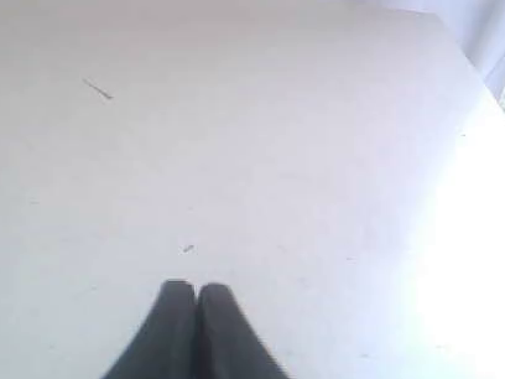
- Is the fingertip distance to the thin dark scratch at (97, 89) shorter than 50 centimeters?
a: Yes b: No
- a
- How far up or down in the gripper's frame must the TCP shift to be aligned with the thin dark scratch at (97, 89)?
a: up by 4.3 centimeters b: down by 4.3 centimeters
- b
